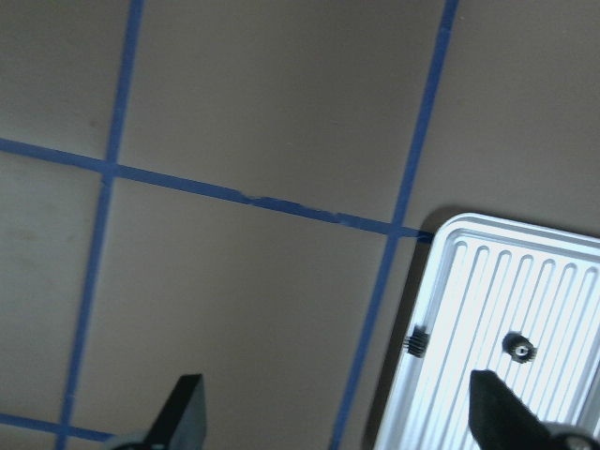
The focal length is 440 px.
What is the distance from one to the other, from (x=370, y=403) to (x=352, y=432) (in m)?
0.03

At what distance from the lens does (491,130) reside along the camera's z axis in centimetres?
35.6

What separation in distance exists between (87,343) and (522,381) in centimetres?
38.8

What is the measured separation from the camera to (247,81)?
1.126 ft

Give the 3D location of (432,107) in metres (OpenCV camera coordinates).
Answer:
(0.105, -0.095, 0.351)

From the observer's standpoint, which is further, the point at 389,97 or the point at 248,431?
the point at 248,431

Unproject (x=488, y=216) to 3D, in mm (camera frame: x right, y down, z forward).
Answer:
(156, -7, 365)

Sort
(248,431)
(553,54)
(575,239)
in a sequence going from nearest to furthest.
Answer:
1. (553,54)
2. (575,239)
3. (248,431)

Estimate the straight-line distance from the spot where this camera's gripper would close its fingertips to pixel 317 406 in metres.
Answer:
0.26

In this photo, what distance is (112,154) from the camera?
35.0 centimetres

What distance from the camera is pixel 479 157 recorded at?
35.9 cm

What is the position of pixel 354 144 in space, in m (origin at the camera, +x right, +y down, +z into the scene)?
(0.043, -0.065, 0.354)

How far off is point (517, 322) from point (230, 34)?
34.2 cm

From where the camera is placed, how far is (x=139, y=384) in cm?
38.6

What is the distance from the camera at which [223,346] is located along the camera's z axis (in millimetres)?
382

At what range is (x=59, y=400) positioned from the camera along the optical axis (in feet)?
1.27

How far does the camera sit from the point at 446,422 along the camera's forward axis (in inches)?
15.67

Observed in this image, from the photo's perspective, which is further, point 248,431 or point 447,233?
point 248,431

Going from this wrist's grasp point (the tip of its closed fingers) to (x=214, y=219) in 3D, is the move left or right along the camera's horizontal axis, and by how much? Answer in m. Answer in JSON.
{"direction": "left", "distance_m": 0.085}

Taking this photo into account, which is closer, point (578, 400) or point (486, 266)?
point (486, 266)

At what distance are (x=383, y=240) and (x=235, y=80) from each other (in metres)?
0.18

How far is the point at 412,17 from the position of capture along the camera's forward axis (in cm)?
33.9

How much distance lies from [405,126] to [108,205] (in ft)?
0.82

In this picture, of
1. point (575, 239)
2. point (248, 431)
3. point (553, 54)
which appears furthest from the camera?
point (248, 431)

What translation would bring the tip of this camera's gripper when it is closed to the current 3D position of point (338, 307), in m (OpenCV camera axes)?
(0.020, 0.014, 0.218)

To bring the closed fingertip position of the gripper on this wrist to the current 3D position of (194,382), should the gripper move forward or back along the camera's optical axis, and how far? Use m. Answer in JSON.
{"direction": "back", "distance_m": 0.023}

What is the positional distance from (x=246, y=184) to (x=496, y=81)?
21.8 centimetres
